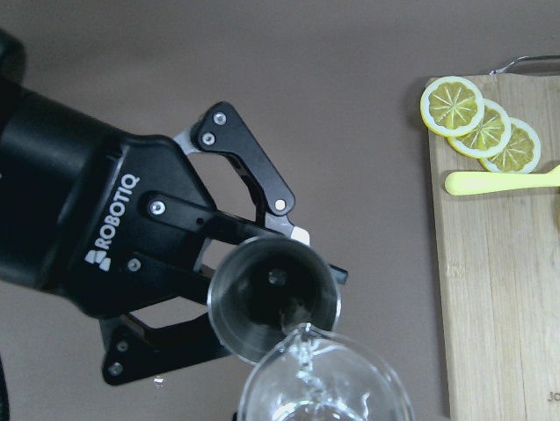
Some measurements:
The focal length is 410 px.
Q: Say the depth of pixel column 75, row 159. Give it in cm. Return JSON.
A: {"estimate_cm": 13.4}
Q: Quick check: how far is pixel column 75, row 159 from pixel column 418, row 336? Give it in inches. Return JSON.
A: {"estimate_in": 14.0}
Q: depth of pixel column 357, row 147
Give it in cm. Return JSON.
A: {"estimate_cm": 40.6}
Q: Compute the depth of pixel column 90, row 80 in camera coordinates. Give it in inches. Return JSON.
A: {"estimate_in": 16.4}
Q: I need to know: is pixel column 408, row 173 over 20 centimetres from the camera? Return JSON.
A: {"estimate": true}
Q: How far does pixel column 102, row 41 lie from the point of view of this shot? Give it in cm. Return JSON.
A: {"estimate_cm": 42.0}
